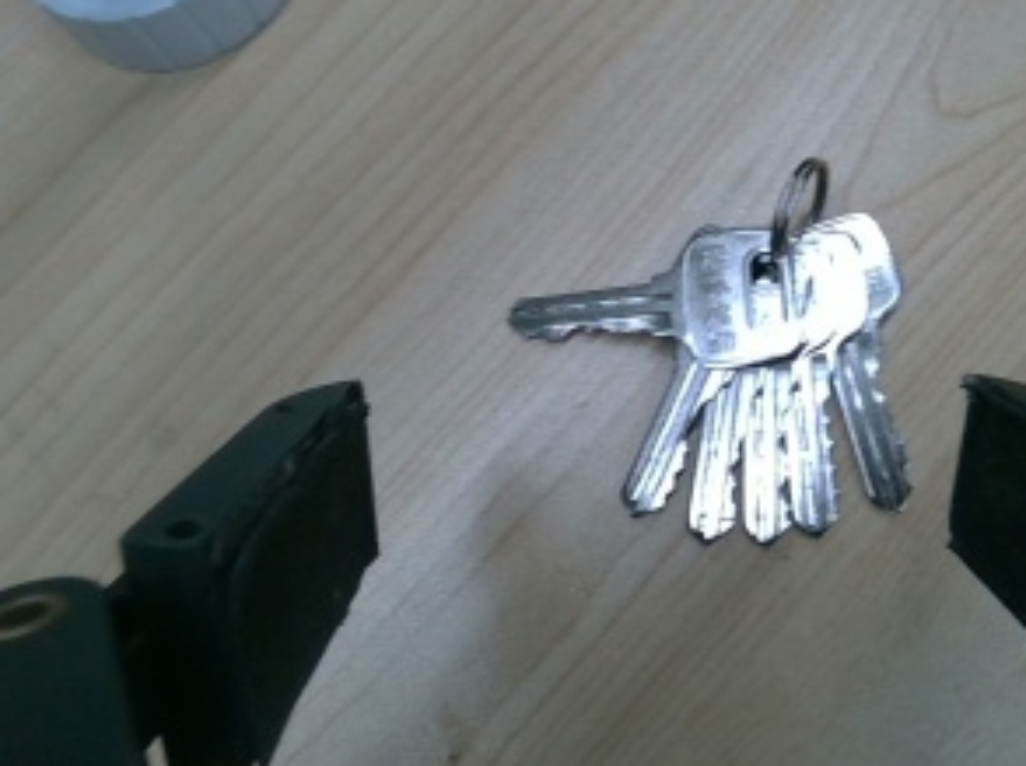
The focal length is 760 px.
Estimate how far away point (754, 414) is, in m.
0.131
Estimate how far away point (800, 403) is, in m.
0.131
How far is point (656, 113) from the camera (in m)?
0.147
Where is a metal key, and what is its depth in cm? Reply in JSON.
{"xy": [877, 438], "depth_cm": 12.9}
